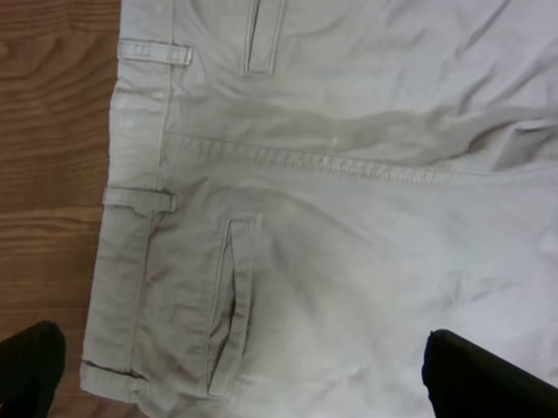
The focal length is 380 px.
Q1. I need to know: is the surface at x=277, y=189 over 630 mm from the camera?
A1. No.

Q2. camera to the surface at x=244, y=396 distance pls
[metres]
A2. The camera is 0.304 m from the surface at x=244, y=396.

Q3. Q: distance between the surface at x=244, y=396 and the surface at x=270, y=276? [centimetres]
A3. Around 10.2 cm, point to point.

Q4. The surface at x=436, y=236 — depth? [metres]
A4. 0.302 m.

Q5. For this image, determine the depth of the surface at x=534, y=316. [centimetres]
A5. Around 31.7 cm.

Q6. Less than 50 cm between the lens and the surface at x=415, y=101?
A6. Yes.

